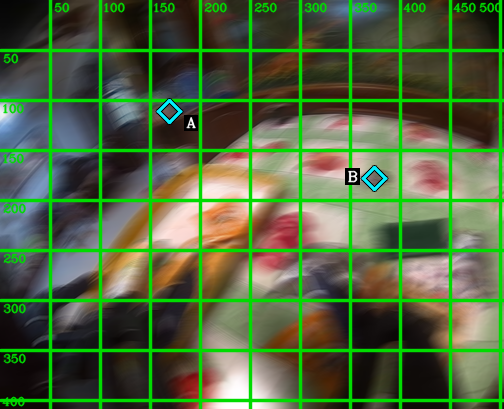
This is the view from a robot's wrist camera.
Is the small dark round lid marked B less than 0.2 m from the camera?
no
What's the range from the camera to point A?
1.466 m
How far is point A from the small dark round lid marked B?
1.812 m
